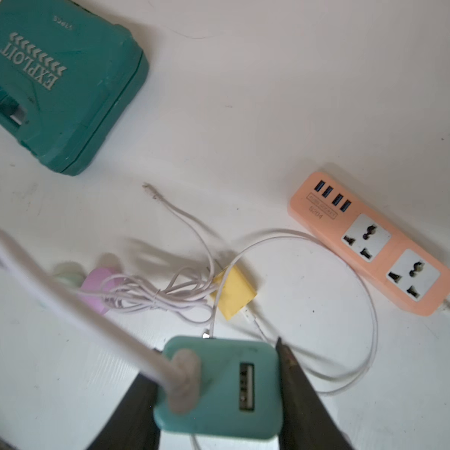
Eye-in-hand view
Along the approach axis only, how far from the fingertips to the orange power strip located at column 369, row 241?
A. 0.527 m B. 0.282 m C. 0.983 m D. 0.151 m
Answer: D
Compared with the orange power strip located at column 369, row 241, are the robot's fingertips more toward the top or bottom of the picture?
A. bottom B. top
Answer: A
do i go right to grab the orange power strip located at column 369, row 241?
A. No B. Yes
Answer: B
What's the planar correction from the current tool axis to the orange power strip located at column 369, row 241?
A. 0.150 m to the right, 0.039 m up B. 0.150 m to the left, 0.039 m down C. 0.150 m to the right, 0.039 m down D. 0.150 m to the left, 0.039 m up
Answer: C
